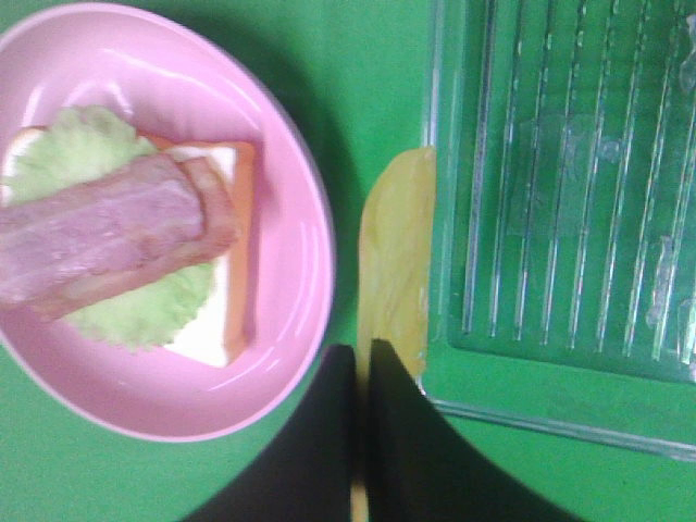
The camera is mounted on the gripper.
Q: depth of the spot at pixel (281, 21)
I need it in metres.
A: That's 0.242 m.
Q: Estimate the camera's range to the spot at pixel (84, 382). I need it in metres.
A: I'd say 0.298 m.
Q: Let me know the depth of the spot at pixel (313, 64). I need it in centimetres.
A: Maybe 24.2 cm.
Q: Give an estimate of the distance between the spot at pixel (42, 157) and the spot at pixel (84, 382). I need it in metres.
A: 0.122 m or so.
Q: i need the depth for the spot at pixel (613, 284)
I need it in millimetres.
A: Roughly 226 mm.
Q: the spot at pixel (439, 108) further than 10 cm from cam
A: yes
